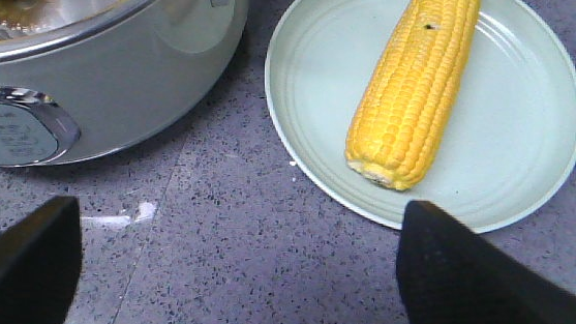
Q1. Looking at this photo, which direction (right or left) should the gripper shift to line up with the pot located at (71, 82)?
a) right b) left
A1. b

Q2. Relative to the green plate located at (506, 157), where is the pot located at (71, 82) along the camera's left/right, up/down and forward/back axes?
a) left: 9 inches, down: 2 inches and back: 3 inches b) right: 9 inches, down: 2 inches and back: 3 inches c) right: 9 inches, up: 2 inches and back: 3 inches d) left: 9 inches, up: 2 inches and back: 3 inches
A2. d

